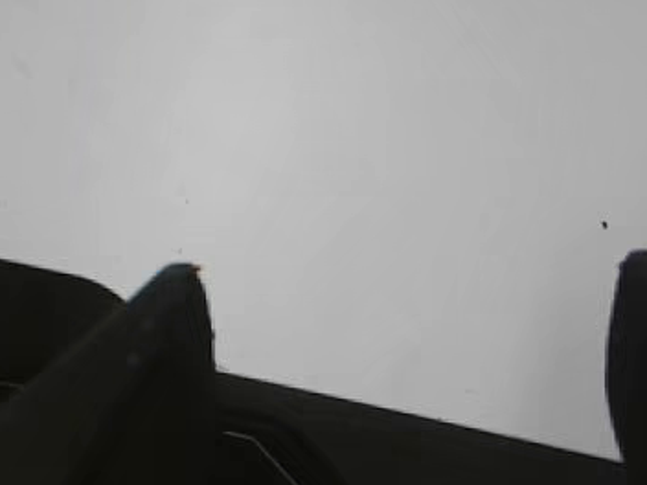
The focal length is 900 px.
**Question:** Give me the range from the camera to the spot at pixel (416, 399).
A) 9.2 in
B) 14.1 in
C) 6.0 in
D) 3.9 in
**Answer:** B

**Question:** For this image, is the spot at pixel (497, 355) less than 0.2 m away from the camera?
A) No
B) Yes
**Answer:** A

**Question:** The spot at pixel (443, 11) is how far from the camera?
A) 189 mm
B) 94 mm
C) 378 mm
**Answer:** C

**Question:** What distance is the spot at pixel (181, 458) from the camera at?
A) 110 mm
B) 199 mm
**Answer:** A

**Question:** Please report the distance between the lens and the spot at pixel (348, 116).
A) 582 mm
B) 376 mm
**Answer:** B

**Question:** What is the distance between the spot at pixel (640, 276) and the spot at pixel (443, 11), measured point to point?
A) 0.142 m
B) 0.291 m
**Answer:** B

